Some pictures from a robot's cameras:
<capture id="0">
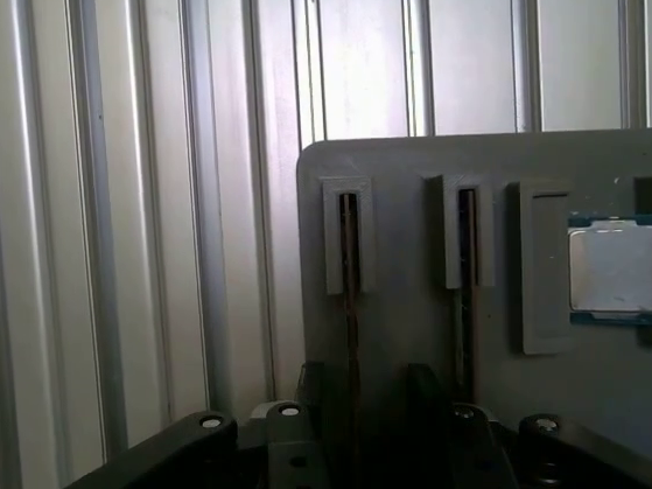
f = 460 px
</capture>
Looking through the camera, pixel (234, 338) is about 17 cm away.
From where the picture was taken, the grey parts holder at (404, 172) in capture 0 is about 16 cm away.
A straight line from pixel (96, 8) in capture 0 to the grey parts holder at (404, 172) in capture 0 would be 12 cm long.
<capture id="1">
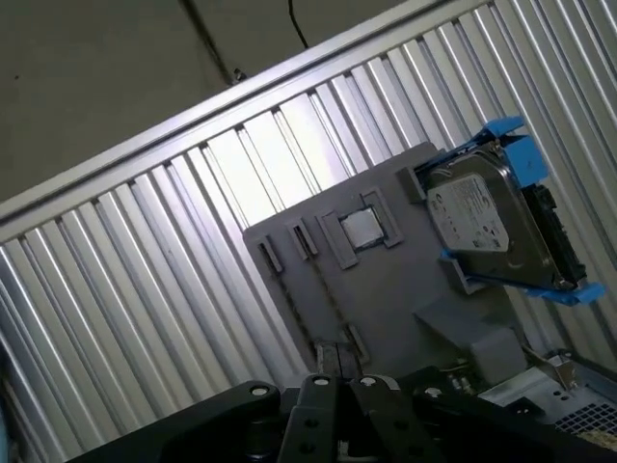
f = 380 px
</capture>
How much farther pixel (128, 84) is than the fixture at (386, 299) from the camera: 68 cm.
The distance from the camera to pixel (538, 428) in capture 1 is 9 cm.
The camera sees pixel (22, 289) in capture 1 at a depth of 37 cm.
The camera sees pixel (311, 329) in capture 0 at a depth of 16 cm.
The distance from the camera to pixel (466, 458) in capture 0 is 9 cm.
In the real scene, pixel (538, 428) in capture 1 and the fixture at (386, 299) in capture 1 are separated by 28 cm, point to point.
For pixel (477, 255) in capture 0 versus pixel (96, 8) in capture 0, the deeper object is pixel (96, 8) in capture 0.
